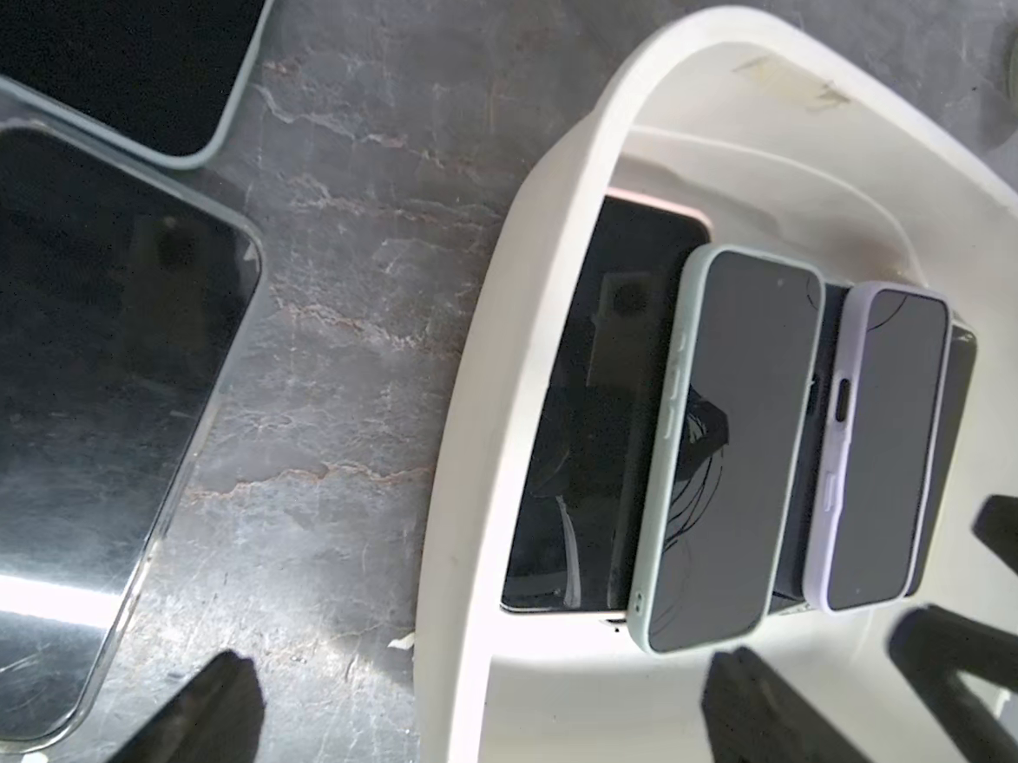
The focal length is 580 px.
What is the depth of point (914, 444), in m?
0.295
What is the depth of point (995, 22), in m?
0.378
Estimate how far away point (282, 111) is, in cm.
18.1
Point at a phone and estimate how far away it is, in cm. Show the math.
Position in the image: (749, 301)
Edges: (694, 646), (759, 253)
Size in pixels = √((759 - 694)² + (646 - 253)²) = 398 px
Physical size ≈ 14.1 cm
Distance from the camera = focal length · physical size / size in pixels = 580 · 14.1 / 398 = 20.5 cm
